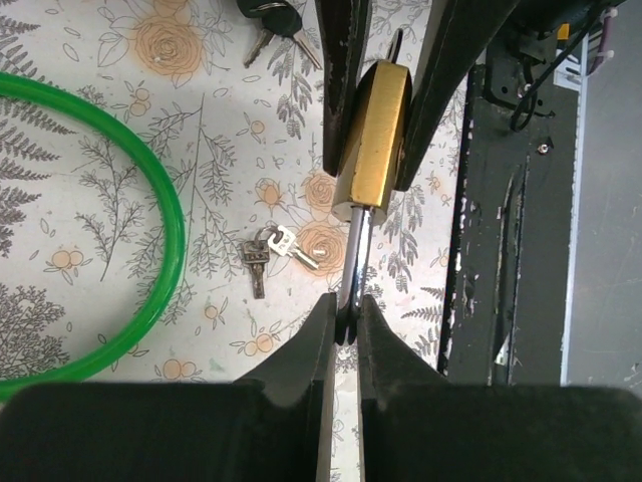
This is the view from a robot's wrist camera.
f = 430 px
Relative to the camera, is the steel shackle seen at 357,251 nearer than the spot at pixel 397,236?
Answer:
Yes.
Which is the more faraway one, the spot at pixel 142,225 or the spot at pixel 528,329? Answer in a sentence.
Answer:
Comparing the spot at pixel 142,225 with the spot at pixel 528,329, the object at greater depth is the spot at pixel 528,329.
how far is the steel shackle seen at 357,251 from the spot at pixel 149,98 in real life
(Unit: metres) No need to be exact. Answer in a sentence.
Answer:
The straight-line distance between the spot at pixel 149,98 and the steel shackle seen at 357,251 is 0.23 m.
Of the spot at pixel 77,231 and the spot at pixel 544,366, which lies nearer to the camera? Answer in a sentence.
Answer:
The spot at pixel 77,231 and the spot at pixel 544,366 differ in depth, and the closer of them is the spot at pixel 77,231.
